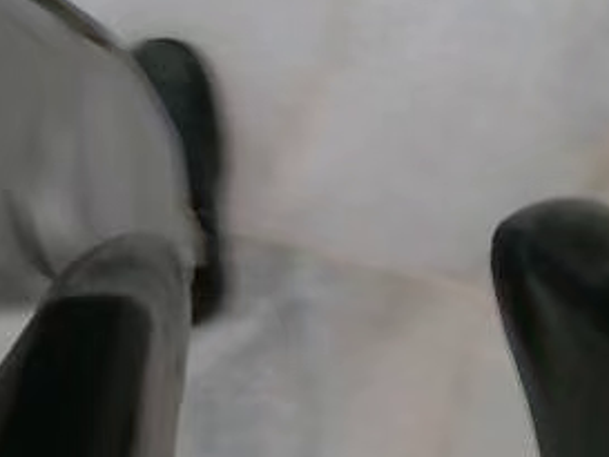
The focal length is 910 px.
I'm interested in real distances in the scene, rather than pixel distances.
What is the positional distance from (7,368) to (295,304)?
52.8 centimetres

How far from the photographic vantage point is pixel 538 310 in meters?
0.092

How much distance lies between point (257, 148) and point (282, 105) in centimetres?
3.1

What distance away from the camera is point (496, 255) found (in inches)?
4.12

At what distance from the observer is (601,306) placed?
81mm

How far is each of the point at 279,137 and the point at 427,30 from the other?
4.38 inches

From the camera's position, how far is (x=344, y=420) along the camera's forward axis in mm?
613

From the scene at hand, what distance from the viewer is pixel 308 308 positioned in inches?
23.48

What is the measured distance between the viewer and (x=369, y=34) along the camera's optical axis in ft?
1.835

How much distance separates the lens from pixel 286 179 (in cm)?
57.7

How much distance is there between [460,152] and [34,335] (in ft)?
1.721

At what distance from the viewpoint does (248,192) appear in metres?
0.578

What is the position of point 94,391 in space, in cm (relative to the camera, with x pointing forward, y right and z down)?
(6.5, -1.6, 1.2)

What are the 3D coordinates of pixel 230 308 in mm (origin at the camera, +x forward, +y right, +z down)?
(595, -51, 53)

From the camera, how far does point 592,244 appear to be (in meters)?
0.089

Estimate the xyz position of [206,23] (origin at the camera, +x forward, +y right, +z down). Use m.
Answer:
(0.552, -0.062, -0.128)

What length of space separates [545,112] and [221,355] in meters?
0.259

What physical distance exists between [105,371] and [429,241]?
531 millimetres
